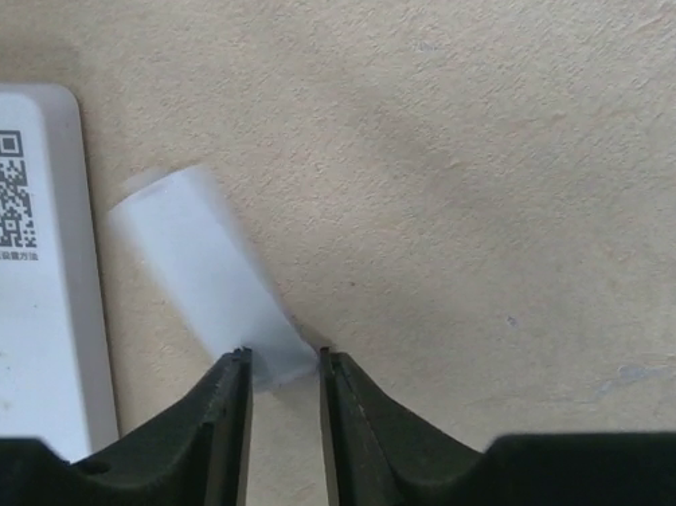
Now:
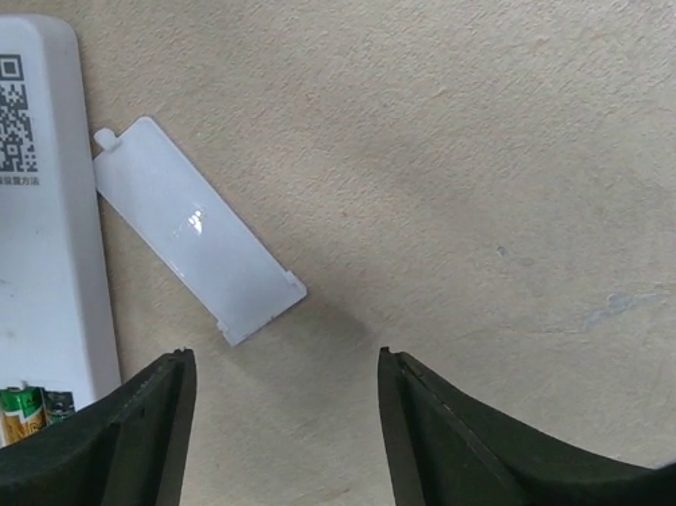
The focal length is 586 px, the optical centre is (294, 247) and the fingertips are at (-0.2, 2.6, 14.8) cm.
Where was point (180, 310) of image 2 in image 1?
[182, 373]
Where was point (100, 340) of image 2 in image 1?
[98, 410]
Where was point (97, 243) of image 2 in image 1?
[97, 314]
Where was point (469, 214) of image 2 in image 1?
[479, 285]
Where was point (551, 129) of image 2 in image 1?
[566, 203]
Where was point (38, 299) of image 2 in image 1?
[35, 371]
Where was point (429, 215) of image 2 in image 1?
[438, 285]
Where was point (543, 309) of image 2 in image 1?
[553, 379]
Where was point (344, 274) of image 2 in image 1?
[350, 342]
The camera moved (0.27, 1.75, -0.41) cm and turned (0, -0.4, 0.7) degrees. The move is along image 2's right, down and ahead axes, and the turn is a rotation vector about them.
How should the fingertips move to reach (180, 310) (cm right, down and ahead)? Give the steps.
Match in image 1: (182, 373)
Lens distortion: small
With the camera's turn undone = (182, 373) rotated by (0, 0.4, -0.7) degrees = (188, 374)
Parallax in y = 374 - 310 = 64 px
Pixels from centre = 374 - 247 = 127 px
Depth = (focal length * move down - pixels from centre * move ahead) / parallax = (586 * 1.75 - 127 * (-0.41)) / 64 = (1025.5 - (-52.07)) / 64 = 1077.57 / 64 = 16.8 cm
Right of the camera = (x - centre x) * depth / focal length = (180 - 294) * 16.8 / 586 = -3.3 cm
Down from the camera = (y - centre y) * depth / focal length = (310 - 247) * 16.8 / 586 = 1.8 cm
From the fingertips = (right, down, depth) - fingertips = (-3.3, 1.8, 16.8) - (-0.2, 2.6, 14.8) = (-3.1, -0.8, 2.0) cm
Would the fingertips close on that exact spot? no
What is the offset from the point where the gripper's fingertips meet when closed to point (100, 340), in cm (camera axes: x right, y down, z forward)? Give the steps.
Match in image 1: (98, 410)
Lens distortion: small
With the camera's turn undone = (98, 410) rotated by (0, 0.4, -0.7) degrees = (105, 412)
Parallax in y = 412 - 340 = 72 px
Pixels from centre = 412 - 247 = 165 px
Depth = (focal length * move down - pixels from centre * move ahead) / parallax = (586 * 1.75 - 165 * (-0.41)) / 72 = (1025.5 - (-67.65)) / 72 = 1093.15 / 72 = 15.2 cm
Right of the camera = (x - centre x) * depth / focal length = (100 - 294) * 15.2 / 586 = -5.0 cm
Down from the camera = (y - centre y) * depth / focal length = (340 - 247) * 15.2 / 586 = 2.4 cm
From the fingertips = (right, down, depth) - fingertips = (-5.0, 2.4, 15.2) - (-0.2, 2.6, 14.8) = (-4.8, -0.2, 0.4) cm
Would the fingertips close on that exact spot? maybe
